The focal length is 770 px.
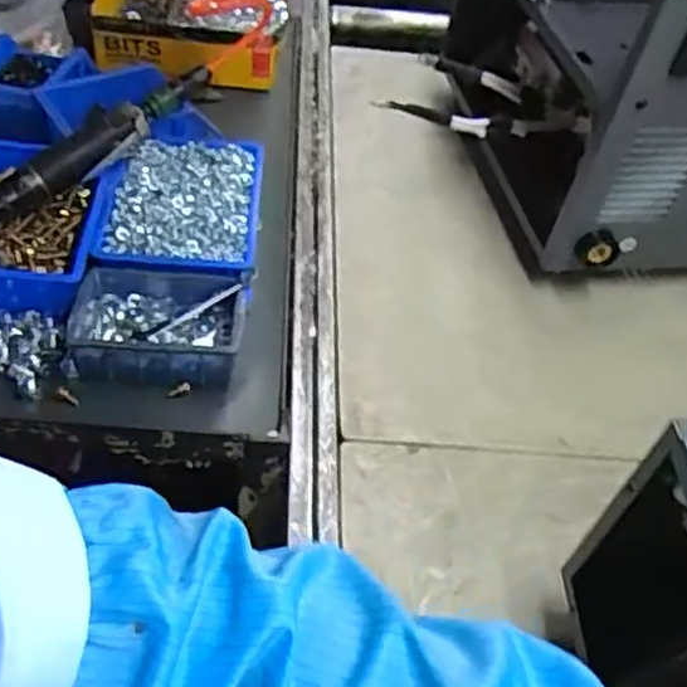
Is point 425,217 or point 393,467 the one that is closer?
point 393,467

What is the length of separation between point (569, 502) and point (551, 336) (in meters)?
0.25

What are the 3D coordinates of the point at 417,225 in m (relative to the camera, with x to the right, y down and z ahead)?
(0.085, -0.136, 0.901)

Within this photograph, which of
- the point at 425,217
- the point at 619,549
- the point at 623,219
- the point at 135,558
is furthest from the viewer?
the point at 425,217

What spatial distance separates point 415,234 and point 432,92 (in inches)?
12.08

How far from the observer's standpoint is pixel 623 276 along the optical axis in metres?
0.87

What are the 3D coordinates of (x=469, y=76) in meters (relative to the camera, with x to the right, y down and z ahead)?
(0.148, -0.315, 0.922)

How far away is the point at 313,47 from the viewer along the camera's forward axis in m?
1.12

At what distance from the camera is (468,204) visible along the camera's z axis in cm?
92.6

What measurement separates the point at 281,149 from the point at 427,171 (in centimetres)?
18.2

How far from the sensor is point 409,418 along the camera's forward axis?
68.7cm

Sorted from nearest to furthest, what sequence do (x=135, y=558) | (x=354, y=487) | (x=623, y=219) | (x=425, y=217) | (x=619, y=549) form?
(x=135, y=558) → (x=619, y=549) → (x=354, y=487) → (x=623, y=219) → (x=425, y=217)

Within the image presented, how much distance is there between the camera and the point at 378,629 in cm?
27.3

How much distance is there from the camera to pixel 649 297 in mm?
879

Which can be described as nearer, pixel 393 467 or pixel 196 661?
pixel 196 661

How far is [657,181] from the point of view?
74.0 cm

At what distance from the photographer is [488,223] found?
90.0 cm

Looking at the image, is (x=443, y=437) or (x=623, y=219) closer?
(x=443, y=437)

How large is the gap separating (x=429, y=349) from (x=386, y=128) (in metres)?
0.36

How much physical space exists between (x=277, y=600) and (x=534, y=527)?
41.0cm

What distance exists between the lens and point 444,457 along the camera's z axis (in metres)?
0.67

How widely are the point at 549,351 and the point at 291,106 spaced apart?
1.559 feet

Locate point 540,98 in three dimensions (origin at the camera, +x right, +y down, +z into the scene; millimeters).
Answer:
(225, -281, 903)
